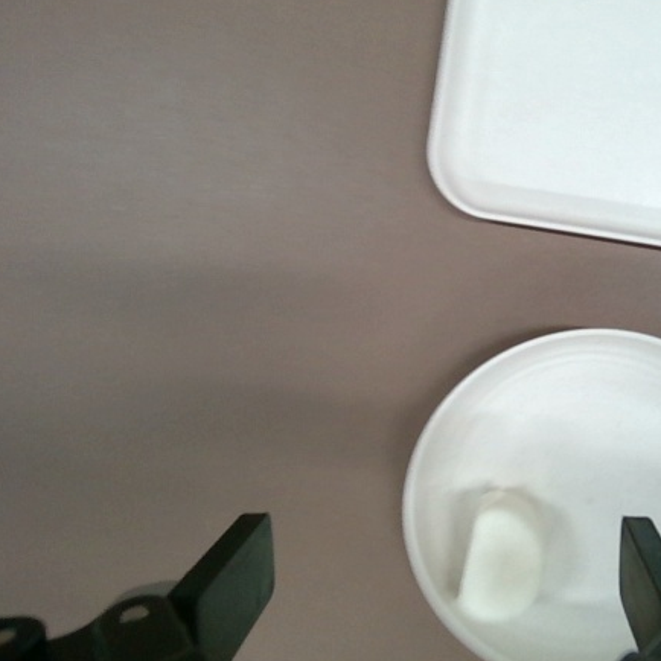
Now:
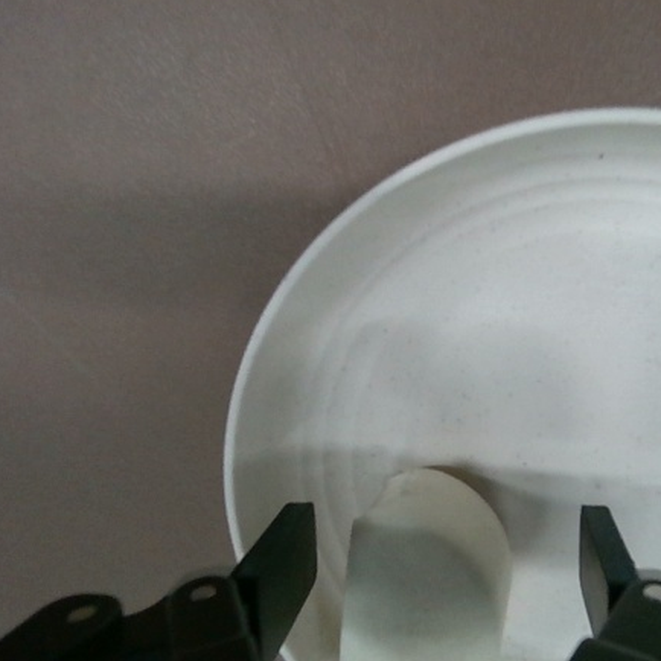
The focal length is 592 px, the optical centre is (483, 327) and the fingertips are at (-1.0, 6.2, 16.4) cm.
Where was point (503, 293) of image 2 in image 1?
[546, 401]
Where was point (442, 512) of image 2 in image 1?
[516, 510]
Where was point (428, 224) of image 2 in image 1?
[515, 368]
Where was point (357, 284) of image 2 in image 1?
[477, 394]
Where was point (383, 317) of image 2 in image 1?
[486, 410]
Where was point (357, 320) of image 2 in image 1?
[473, 411]
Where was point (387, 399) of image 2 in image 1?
[484, 452]
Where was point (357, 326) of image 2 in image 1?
[472, 414]
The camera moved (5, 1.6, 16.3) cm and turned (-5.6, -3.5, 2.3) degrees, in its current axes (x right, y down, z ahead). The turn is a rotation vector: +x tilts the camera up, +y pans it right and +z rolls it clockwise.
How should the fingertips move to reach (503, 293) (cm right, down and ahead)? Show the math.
Match in image 1: (546, 401)
Lens distortion: small
Corrected for the turn = (546, 401) rotated by (5.6, 3.5, -2.3) degrees = (584, 340)
Parallax in x = 584 - 503 = 81 px
Pixels from centre = 584 - 483 = 101 px
Depth = (focal length × move right - pixels from centre × move ahead) / parallax = (592 × 5 - 101 × 16.3) / 81 = (2960 - 1646.3) / 81 = 1313.7 / 81 = 16.2 cm
Right of the camera = (x - centre x) × depth / focal length = (503 - 483) × 16.2 / 592 = 0.5 cm
Down from the camera = (y - centre y) × depth / focal length = (293 - 327) × 16.2 / 592 = -0.9 cm
Offset = (right, down, depth) - fingertips = (0.5, -0.9, 16.2) - (-1.0, 6.2, 16.4) = (1.5, -7.1, -0.2) cm
Would the fingertips close on that exact spot? no
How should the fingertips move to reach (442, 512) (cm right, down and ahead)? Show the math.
Match in image 1: (516, 510)
Lens distortion: small
Corrected for the turn = (516, 510) rotated by (5.6, 3.5, -2.3) degrees = (557, 447)
Parallax in x = 557 - 442 = 115 px
Pixels from centre = 557 - 483 = 74 px
Depth = (focal length × move right - pixels from centre × move ahead) / parallax = (592 × 5 - 74 × 16.3) / 115 = (2960 - 1206.2) / 115 = 1753.8 / 115 = 15.3 cm
Right of the camera = (x - centre x) × depth / focal length = (442 - 483) × 15.3 / 592 = -1.1 cm
Down from the camera = (y - centre y) × depth / focal length = (512 - 327) × 15.3 / 592 = 4.8 cm
Offset = (right, down, depth) - fingertips = (-1.1, 4.8, 15.3) - (-1.0, 6.2, 16.4) = (-0.1, -1.4, -1.1) cm
Would the fingertips close on that exact spot? maybe
